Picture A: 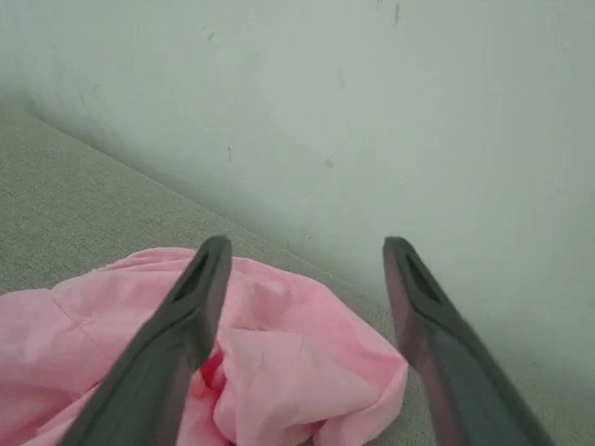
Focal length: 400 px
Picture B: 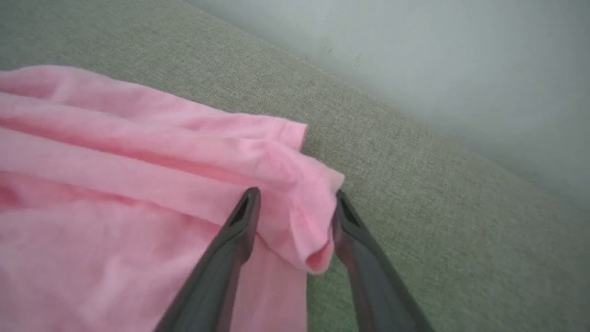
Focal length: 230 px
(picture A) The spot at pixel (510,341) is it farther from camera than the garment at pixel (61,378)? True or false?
true
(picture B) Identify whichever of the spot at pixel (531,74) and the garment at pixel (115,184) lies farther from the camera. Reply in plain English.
I think the spot at pixel (531,74).
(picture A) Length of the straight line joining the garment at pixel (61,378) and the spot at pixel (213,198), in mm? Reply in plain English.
Around 324 mm.
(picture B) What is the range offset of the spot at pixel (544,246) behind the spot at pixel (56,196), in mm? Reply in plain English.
That's about 36 mm.
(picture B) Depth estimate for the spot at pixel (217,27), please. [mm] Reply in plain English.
The depth is 179 mm.
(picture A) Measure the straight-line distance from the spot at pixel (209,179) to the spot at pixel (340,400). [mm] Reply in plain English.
~339 mm
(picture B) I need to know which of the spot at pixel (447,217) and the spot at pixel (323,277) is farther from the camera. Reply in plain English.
Farther: the spot at pixel (447,217)
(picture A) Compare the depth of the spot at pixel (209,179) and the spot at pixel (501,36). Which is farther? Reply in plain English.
the spot at pixel (209,179)
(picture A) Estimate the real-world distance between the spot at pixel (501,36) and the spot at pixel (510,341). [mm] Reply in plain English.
About 298 mm.
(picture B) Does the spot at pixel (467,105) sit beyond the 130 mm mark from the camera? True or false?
true
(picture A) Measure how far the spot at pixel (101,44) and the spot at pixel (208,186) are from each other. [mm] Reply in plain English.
It comes to 199 mm.
